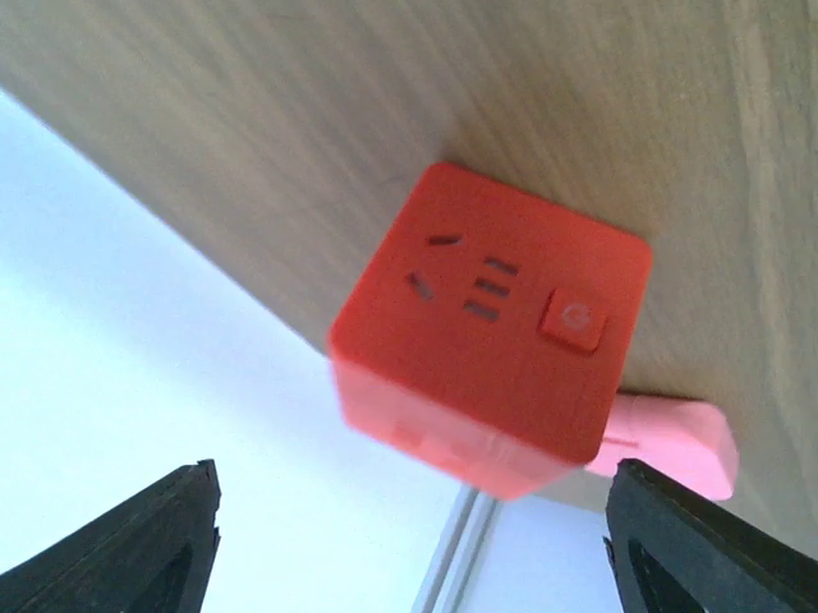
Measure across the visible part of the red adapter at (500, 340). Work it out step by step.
Actual size ~ 5.7 cm
Edge pixels: (357, 283), (616, 386)
Apparent size = sqrt((616 - 357)**2 + (386 - 283)**2) = 279 px
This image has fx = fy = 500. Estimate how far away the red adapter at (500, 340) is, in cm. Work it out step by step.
Depth = focal length * actual size / apparent size = 500 * 5.7 / 279 = 10.2 cm
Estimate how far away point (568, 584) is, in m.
0.359
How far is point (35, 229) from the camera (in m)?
0.225
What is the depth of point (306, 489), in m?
0.325
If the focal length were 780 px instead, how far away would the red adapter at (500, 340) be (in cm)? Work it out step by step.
Depth = focal length * actual size / apparent size = 780 * 5.7 / 279 = 15.9 cm
